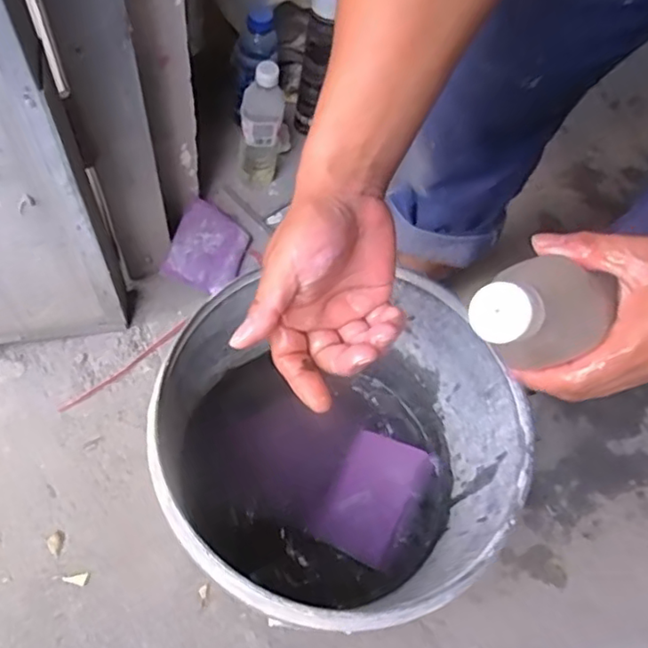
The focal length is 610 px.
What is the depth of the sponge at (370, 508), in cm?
65.6
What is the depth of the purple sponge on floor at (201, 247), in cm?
96.7
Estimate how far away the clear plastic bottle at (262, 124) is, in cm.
96.4
